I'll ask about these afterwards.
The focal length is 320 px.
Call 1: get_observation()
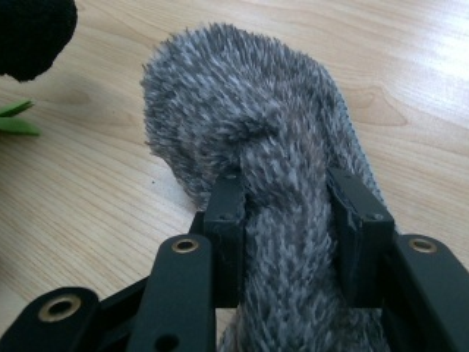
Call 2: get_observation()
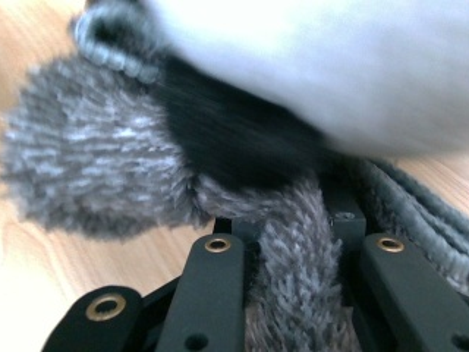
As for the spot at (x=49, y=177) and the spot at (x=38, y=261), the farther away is the spot at (x=38, y=261).
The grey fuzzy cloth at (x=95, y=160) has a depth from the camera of 8.3 cm.
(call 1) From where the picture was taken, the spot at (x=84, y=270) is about 14.0 cm away.
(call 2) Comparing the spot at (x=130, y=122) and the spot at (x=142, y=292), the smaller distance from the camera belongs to the spot at (x=130, y=122).
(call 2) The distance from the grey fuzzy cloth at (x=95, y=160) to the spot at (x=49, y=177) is 1.2 cm.
